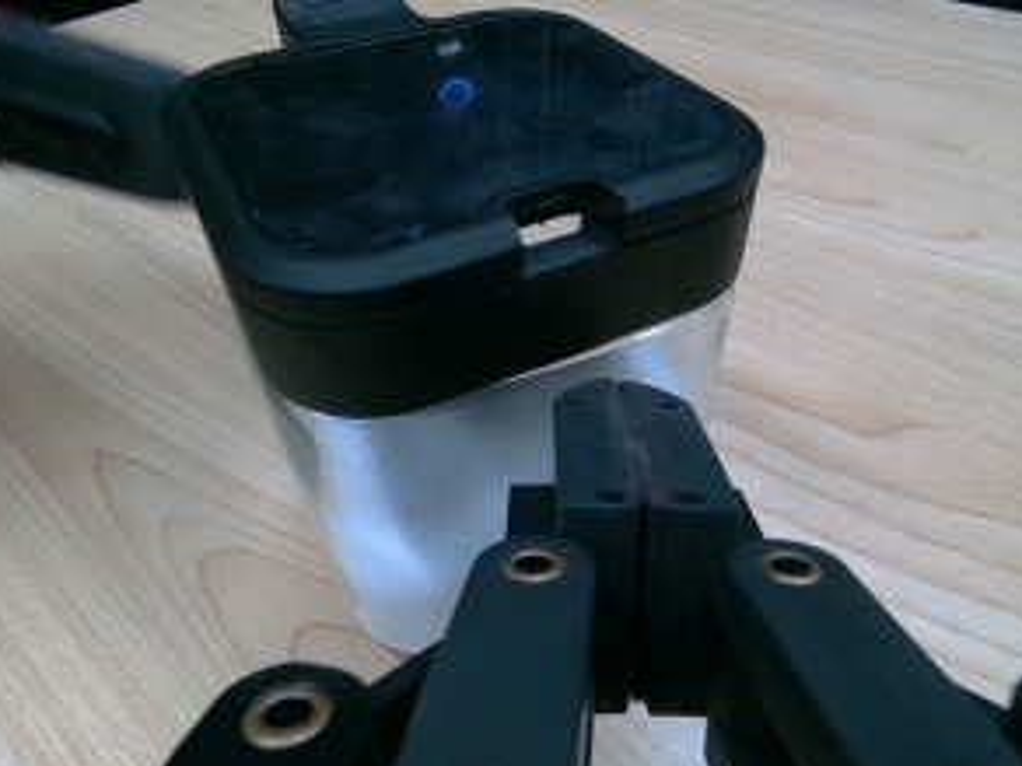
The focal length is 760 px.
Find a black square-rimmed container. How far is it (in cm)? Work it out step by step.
Pixel: (390, 152)
Edges: (265, 377), (755, 189)
Span in the image = √((755 - 265)² + (377 - 189)²) = 525 px
Physical span ≈ 6.8 cm
Distance from the camera = focal length · physical span / span in the image = 760 · 6.8 / 525 = 9.8 cm
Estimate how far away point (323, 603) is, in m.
0.151
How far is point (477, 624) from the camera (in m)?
0.064
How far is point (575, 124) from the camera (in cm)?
10.7
